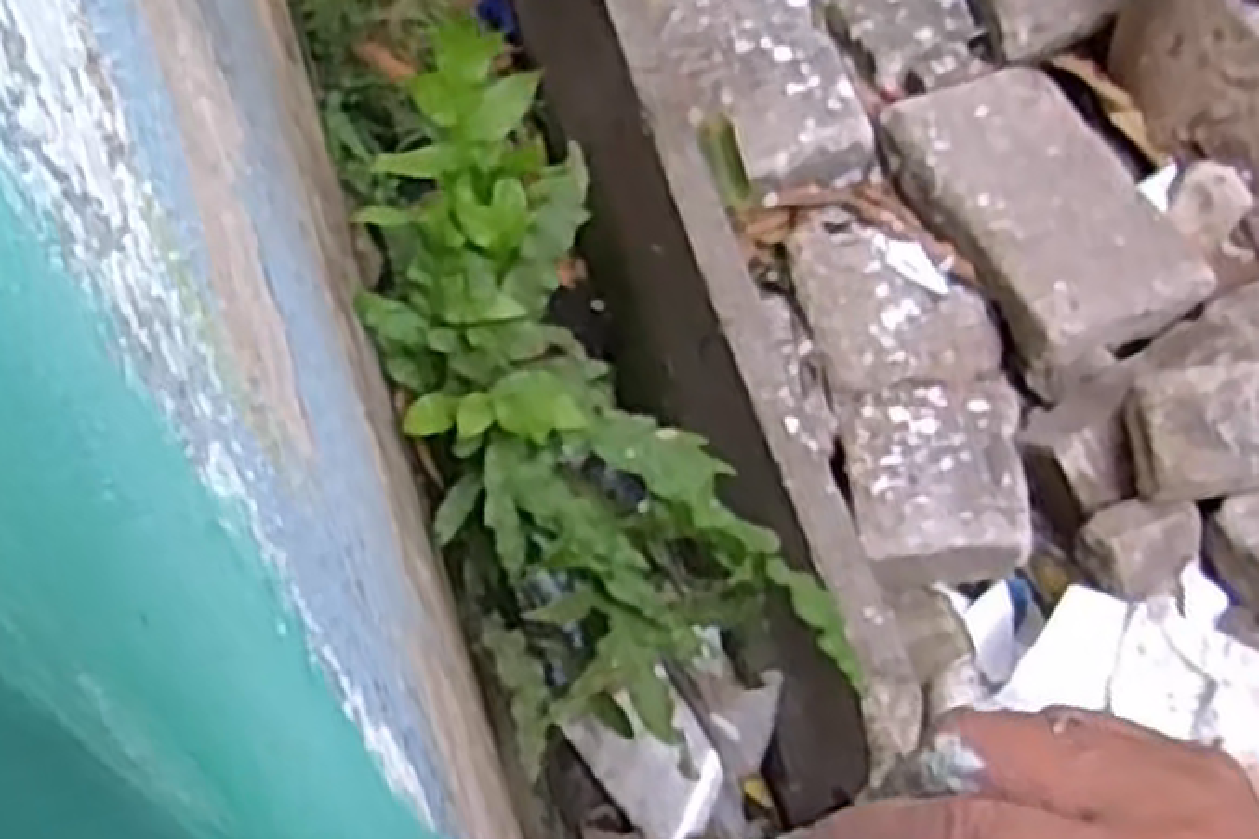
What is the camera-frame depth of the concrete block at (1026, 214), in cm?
150.1
